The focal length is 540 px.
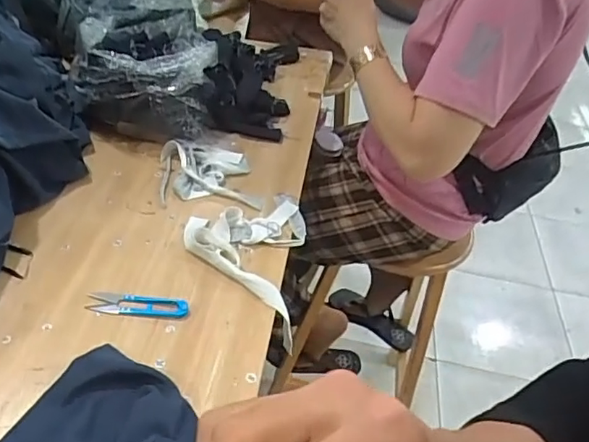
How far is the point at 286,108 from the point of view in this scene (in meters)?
1.02

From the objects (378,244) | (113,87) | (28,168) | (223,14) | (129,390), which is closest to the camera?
(129,390)

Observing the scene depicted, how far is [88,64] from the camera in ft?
2.57

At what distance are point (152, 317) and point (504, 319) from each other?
1.51 meters

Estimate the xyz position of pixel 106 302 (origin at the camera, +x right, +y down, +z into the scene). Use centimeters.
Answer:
(-22.6, 9.7, 61.8)

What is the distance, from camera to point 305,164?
948 mm

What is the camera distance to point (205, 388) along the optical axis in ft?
1.81

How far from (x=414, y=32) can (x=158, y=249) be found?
48.8 centimetres

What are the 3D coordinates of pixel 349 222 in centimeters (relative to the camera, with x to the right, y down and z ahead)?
(8.9, 0.4, 93.2)

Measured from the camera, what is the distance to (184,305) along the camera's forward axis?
24.67 inches

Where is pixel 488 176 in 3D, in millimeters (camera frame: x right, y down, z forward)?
(290, -65, 882)

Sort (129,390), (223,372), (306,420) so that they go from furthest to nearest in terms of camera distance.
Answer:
(223,372) → (129,390) → (306,420)

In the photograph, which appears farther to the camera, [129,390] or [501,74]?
[501,74]

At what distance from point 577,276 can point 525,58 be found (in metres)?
1.69

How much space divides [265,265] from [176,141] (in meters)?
0.29

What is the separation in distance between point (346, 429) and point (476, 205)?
2.516ft

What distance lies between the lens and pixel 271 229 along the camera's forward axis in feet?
2.48

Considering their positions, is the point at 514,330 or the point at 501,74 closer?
the point at 501,74

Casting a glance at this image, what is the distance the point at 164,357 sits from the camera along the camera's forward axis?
1.880 ft

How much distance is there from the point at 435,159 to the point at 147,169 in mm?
424

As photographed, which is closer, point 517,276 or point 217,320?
point 217,320

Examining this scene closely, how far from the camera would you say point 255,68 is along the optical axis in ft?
3.43

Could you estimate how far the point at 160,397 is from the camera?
1.700 ft
